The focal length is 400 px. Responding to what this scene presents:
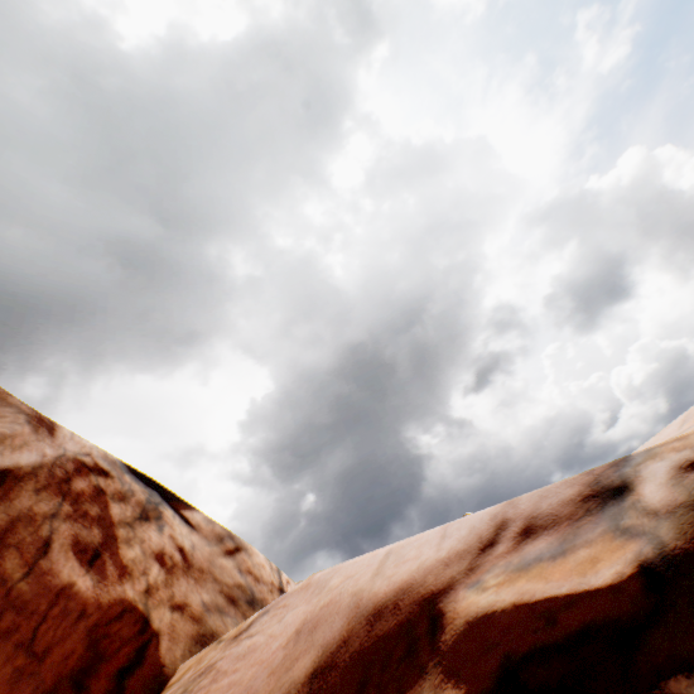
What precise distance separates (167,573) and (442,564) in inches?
191

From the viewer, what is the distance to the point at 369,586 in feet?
14.0

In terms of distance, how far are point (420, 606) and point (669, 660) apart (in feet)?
6.21

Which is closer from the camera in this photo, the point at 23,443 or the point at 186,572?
the point at 23,443

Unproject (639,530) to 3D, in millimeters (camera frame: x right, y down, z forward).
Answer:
(1856, 1164, 2594)

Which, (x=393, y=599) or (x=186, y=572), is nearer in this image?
(x=393, y=599)

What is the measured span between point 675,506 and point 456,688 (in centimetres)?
176

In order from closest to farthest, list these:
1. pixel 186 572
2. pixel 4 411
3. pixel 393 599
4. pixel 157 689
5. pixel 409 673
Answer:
1. pixel 409 673
2. pixel 393 599
3. pixel 157 689
4. pixel 4 411
5. pixel 186 572

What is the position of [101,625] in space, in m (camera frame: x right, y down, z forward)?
(-3.12, 3.53, 5.22)

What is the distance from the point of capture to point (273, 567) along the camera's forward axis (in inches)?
363

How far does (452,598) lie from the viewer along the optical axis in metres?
3.17

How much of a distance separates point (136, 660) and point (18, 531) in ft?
7.25

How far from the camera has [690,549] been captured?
87.6 inches

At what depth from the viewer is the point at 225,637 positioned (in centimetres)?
549

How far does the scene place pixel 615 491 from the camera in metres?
3.13

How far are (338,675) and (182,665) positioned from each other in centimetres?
344

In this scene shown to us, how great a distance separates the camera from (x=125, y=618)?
543 centimetres

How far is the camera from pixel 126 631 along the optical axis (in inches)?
210

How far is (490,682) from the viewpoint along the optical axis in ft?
7.46

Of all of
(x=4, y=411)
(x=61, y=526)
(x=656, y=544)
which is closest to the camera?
(x=656, y=544)

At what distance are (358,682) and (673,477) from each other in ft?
8.86

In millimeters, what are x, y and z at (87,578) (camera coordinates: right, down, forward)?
(-3455, 3083, 5464)

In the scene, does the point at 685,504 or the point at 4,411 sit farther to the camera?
the point at 4,411
